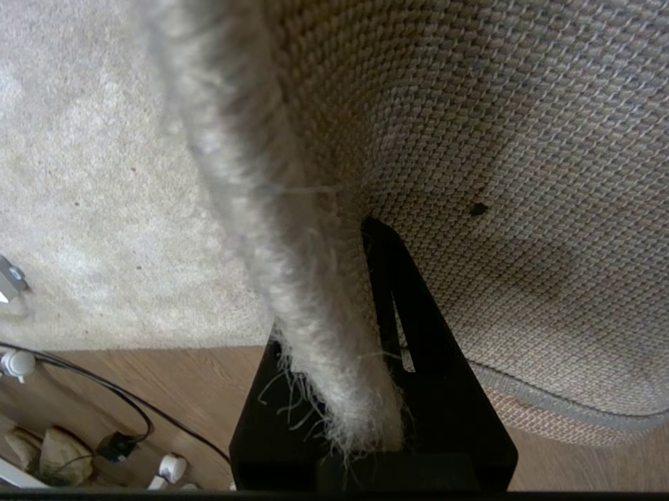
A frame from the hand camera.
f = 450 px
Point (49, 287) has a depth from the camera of 21 inches.
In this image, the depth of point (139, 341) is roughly 22 inches.
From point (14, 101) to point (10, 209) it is 6 inches.
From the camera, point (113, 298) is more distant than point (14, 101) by 7 inches.
